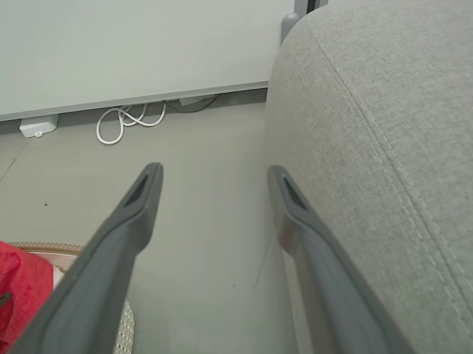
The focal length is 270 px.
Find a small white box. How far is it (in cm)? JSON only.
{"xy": [38, 125], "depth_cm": 75.6}
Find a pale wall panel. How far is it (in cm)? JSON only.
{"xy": [89, 35], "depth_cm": 58.4}
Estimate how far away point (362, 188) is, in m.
0.159
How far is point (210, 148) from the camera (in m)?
0.653
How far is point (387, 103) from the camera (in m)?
0.174
